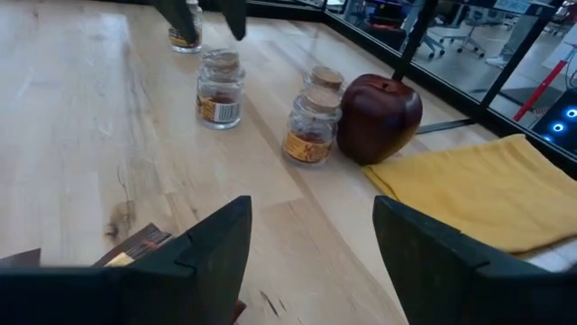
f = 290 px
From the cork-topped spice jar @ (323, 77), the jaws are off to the left as seen in the photo.
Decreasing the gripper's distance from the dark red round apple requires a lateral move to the right.
